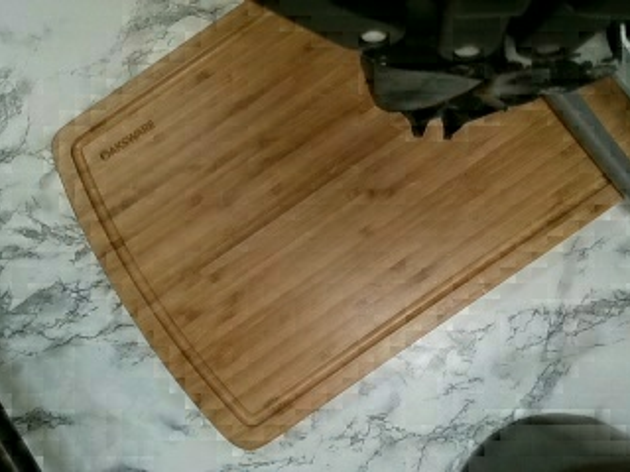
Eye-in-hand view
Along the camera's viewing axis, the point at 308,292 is 46.0 centimetres out.
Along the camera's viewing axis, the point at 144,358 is 46.7 centimetres out.
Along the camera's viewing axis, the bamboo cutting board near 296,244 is 46.3 centimetres out.
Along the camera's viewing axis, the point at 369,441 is 45.9 centimetres out.
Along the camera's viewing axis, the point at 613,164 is 43.1 centimetres out.
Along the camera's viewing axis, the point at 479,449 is 45.1 centimetres out.
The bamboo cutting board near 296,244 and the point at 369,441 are 15.8 centimetres apart.
